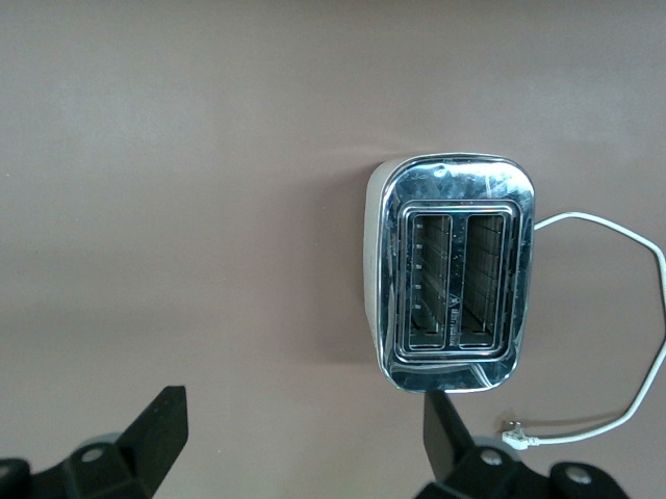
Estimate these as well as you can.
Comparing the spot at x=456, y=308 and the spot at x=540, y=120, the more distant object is the spot at x=540, y=120.
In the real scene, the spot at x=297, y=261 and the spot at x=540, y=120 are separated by 38.7 cm, point to point.
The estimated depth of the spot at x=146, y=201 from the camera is 55.6 cm.
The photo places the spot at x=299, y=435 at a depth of 63.7 cm.
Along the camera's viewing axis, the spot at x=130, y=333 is 59.5 cm out.
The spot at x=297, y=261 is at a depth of 57.8 cm.
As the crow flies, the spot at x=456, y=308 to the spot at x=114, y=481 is 35.9 cm.
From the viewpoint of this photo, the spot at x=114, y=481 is 9.5 cm away.
